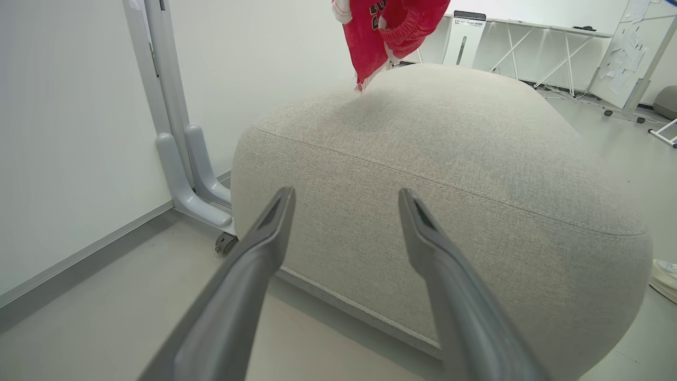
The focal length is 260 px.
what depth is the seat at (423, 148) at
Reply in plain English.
The distance between the camera and the seat at (423, 148) comes out to 11.8 inches.
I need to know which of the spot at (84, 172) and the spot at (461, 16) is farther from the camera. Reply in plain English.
In terms of distance to the camera, between the spot at (84, 172) and the spot at (461, 16) the larger belongs to the spot at (461, 16).
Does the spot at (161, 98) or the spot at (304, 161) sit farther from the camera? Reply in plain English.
Of the spot at (161, 98) and the spot at (304, 161), the more remote from the camera is the spot at (161, 98).
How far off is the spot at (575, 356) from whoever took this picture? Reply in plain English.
In this image, the depth of the spot at (575, 356) is roughly 9.8 inches.
